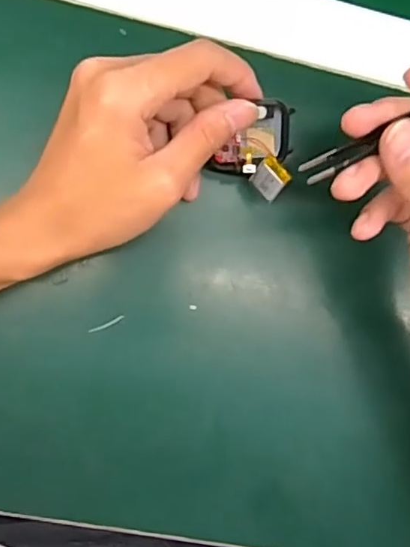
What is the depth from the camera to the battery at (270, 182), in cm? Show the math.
Opposite edges: (282, 164), (258, 193)
Actual size parallel to the image plane ≈ 2.1 cm
Apparent size = sqrt((282 - 258)^2 + (193 - 164)^2) = 38 px
Focal length ≈ 560 px
Depth = focal length * actual size / apparent size = 560 * 2.1 / 38 = 30.9 cm
